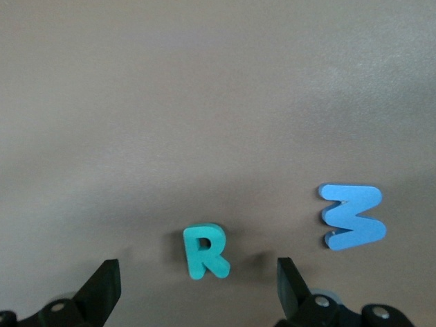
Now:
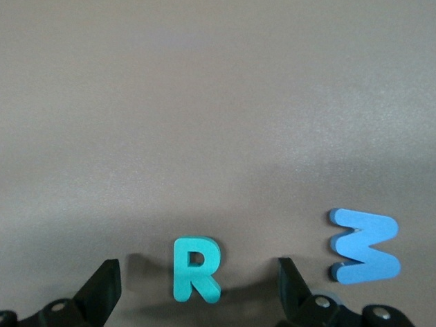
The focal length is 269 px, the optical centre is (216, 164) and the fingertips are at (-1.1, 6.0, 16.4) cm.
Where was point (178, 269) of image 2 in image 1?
[190, 253]
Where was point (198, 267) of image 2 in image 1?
[208, 250]
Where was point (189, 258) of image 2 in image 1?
[199, 243]
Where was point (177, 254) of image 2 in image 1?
[187, 241]
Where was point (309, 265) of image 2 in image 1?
[305, 237]
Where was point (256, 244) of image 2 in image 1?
[255, 222]
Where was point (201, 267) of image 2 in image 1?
[209, 249]
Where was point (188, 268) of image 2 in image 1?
[199, 252]
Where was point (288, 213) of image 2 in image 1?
[281, 192]
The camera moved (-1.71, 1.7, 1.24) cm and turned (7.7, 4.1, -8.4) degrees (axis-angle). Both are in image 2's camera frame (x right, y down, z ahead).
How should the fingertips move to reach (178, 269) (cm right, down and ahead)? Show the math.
Same point in image 1: (190, 253)
Lens distortion: small
Corrected for the turn = (190, 253) rotated by (-7.7, -4.1, 8.4) degrees = (152, 290)
Parallax in x = 152 − 178 = -26 px
Pixels from centre = 152 − 216 = -64 px
Depth = (focal length × move right − pixels from centre × move ahead) ÷ parallax = (269 × (-1.71) − (-64) × 1.24) ÷ (-26) = (-459.99 − (-79.36)) ÷ (-26) = -380.63 ÷ (-26) = 14.6 cm
Right of the camera = (x − centre x) × depth ÷ focal length = (178 − 216) × 14.6 ÷ 269 = -2.1 cm
Down from the camera = (y − centre y) × depth ÷ focal length = (269 − 164) × 14.6 ÷ 269 = 5.7 cm
Offset = (right, down, depth) − fingertips = (-2.1, 5.7, 14.6) − (-1.1, 6.0, 16.4) = (-1.0, -0.3, -1.8) cm
Between the fingers? yes
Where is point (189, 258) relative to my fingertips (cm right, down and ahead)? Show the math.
Same point in image 1: (199, 243)
Lens distortion: small
Corrected for the turn = (199, 243) rotated by (-7.7, -4.1, 8.4) degrees = (163, 280)
Parallax in x = 163 − 189 = -26 px
Pixels from centre = 163 − 216 = -53 px
Depth = (focal length × move right − pixels from centre × move ahead) ÷ parallax = (269 × (-1.71) − (-53) × 1.24) ÷ (-26) = (-459.99 − (-65.72)) ÷ (-26) = -394.27 ÷ (-26) = 15.2 cm
Right of the camera = (x − centre x) × depth ÷ focal length = (189 − 216) × 15.2 ÷ 269 = -1.5 cm
Down from the camera = (y − centre y) × depth ÷ focal length = (258 − 164) × 15.2 ÷ 269 = 5.3 cm
Offset = (right, down, depth) − fingertips = (-1.5, 5.3, 15.2) − (-1.1, 6.0, 16.4) = (-0.4, -0.7, -1.2) cm
Between the fingers? yes
